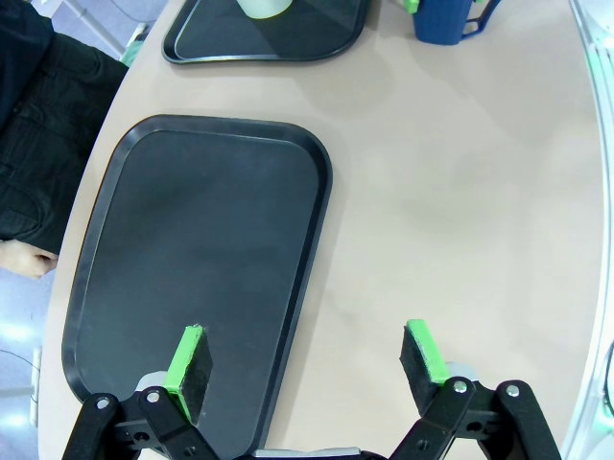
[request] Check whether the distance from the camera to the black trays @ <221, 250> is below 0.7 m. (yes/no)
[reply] Yes.
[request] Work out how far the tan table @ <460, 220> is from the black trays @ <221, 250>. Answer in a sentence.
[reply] From the tan table @ <460, 220> to the black trays @ <221, 250> it is 0.219 m.
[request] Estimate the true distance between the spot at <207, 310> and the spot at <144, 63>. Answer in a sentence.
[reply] The 3D distance between the spot at <207, 310> and the spot at <144, 63> comes to 0.355 m.
